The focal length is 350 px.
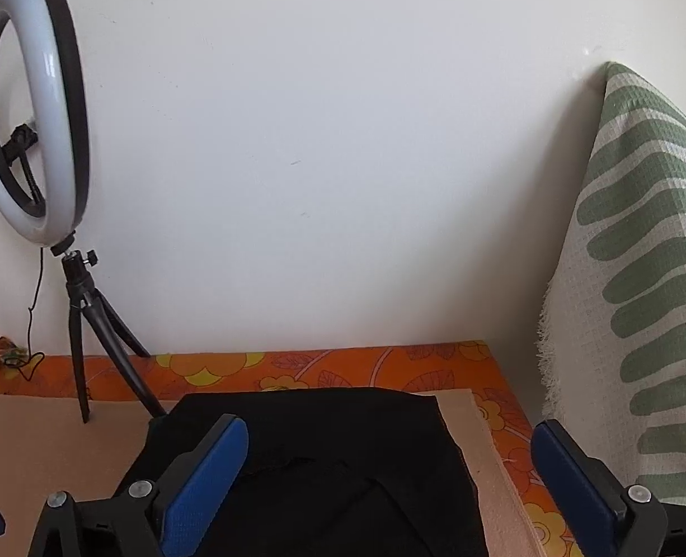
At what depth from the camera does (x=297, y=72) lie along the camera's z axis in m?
0.289

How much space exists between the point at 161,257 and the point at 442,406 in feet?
1.278

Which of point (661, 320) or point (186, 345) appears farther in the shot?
point (186, 345)

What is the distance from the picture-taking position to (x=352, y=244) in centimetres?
39.5

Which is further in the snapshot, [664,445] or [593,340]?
[593,340]

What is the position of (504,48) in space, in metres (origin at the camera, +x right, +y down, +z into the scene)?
(0.160, -0.252, 0.274)

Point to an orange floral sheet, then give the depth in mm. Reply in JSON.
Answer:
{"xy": [328, 366], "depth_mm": 446}

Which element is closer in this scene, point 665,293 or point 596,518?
point 596,518

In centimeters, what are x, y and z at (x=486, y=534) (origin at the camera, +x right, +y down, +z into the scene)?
(12.9, 23.9, 23.3)

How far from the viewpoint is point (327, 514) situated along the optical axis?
196mm

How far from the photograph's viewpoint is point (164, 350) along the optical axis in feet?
1.472

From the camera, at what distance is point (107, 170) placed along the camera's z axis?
1.023 feet

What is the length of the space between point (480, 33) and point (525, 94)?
0.087 m

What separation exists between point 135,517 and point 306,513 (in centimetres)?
16.8

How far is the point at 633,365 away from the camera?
25.2 centimetres

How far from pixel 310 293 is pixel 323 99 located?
0.755 feet

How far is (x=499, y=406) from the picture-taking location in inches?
14.92

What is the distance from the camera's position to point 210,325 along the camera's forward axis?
17.16 inches
